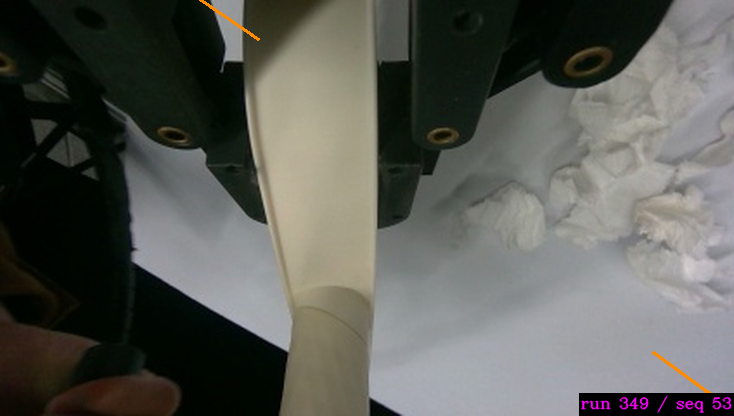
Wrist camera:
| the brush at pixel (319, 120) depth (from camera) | 7.5 centimetres |
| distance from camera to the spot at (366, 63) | 6.9 centimetres |
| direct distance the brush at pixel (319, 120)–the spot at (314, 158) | 0.8 centimetres |
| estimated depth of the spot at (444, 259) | 25.0 centimetres |
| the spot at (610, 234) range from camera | 18.9 centimetres |
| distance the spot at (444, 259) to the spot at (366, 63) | 19.7 centimetres |
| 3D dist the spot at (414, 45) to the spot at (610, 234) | 18.3 centimetres |
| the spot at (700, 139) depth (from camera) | 15.3 centimetres |
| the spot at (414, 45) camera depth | 5.3 centimetres |
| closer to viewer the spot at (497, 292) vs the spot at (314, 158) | the spot at (314, 158) |
